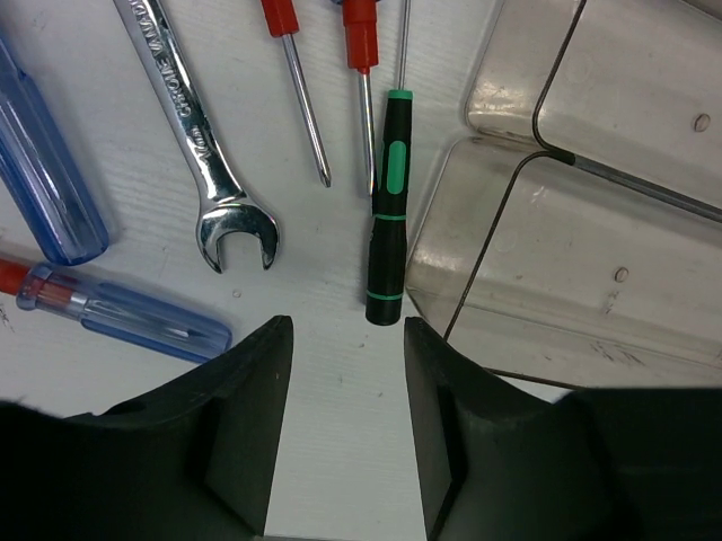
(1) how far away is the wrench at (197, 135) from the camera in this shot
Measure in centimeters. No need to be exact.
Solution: 17 centimeters
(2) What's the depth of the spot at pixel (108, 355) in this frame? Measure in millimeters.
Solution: 198 millimeters
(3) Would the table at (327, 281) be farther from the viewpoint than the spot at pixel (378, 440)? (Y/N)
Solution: N
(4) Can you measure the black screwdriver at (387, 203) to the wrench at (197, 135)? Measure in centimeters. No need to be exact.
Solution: 8 centimeters
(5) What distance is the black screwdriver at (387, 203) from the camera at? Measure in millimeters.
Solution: 182 millimeters
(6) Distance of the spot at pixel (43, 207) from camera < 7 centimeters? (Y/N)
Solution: N
